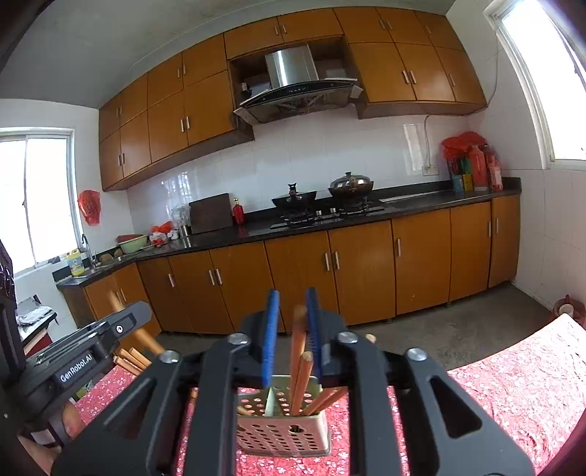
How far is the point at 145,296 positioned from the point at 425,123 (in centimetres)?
282.0

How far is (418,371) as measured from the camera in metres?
0.057

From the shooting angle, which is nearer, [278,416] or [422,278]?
[278,416]

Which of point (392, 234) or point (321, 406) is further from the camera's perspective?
point (392, 234)

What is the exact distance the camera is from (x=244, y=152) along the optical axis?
1.815m

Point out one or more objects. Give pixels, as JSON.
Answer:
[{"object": "chopstick", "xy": [297, 351]}, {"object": "table", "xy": [519, 381]}]

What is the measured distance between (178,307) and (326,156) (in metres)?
1.693

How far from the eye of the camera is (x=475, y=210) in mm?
1112

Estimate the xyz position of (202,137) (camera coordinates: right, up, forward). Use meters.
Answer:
(-0.663, 0.740, 1.452)

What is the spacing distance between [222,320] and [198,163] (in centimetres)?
138.7

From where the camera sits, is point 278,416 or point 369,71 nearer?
point 278,416

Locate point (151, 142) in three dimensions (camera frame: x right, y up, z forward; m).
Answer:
(-1.189, 0.806, 1.512)

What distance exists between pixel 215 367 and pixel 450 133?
2.265m

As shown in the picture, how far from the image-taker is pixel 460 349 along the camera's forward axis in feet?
2.961

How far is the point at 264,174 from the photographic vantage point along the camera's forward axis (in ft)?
5.999

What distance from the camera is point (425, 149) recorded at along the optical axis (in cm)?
158.3

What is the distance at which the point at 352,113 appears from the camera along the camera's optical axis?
1.620m

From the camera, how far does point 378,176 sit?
5.588ft
